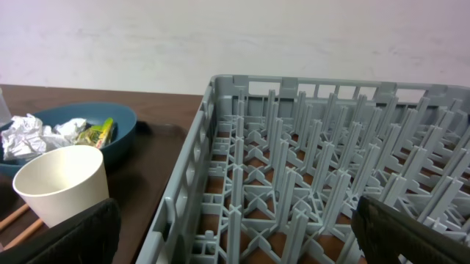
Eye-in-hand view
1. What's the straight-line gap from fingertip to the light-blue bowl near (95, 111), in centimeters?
43.7
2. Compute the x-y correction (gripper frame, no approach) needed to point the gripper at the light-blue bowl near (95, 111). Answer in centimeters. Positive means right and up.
-25.8, -7.9
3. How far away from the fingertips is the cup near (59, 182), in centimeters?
25.1
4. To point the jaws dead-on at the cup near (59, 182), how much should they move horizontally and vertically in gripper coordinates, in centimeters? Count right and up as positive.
-19.0, -8.8
